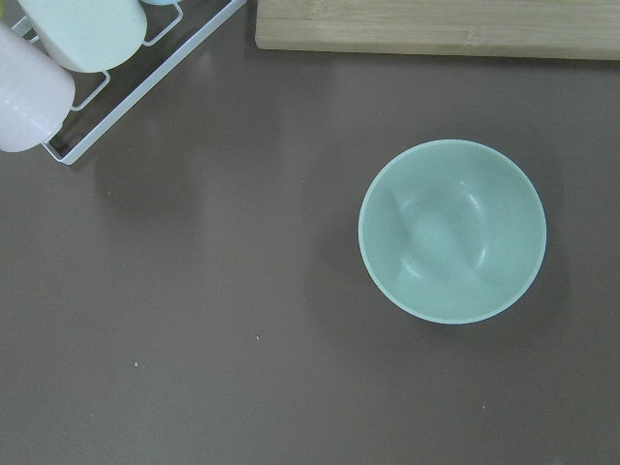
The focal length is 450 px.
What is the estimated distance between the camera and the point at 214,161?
0.397m

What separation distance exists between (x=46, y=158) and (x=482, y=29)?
15.66 inches

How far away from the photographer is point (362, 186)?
392 millimetres

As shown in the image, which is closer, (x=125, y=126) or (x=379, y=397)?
(x=379, y=397)

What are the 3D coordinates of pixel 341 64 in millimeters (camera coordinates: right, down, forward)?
(27, -151, 398)

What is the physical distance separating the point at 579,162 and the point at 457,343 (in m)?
0.185

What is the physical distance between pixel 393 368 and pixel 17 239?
0.350m

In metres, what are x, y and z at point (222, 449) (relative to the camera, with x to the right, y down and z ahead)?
(-0.074, 0.180, 0.378)

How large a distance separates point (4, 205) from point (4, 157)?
1.76 inches

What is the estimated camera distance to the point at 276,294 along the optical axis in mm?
386

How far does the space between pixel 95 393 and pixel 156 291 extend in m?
0.102

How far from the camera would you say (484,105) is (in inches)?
15.32

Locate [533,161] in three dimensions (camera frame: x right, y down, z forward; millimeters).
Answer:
(190, -63, 385)

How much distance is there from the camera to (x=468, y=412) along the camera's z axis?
1.213 ft

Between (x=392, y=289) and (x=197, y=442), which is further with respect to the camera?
(x=197, y=442)

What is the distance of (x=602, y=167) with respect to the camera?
0.379 m

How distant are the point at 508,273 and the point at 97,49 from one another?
13.39 inches

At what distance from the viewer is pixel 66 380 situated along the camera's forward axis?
0.391 m

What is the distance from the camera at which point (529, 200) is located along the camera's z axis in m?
0.335

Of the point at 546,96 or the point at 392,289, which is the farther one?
the point at 546,96

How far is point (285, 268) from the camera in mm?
387
